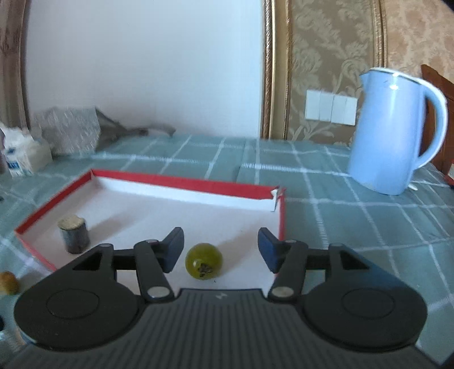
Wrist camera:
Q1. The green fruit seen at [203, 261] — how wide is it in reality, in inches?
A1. 1.3 inches

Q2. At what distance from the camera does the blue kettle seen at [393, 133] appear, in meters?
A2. 0.282 meters

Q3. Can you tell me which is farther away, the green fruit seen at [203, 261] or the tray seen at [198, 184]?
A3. the tray

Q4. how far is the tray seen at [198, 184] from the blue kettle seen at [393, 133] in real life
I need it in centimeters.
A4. 35.4 centimeters

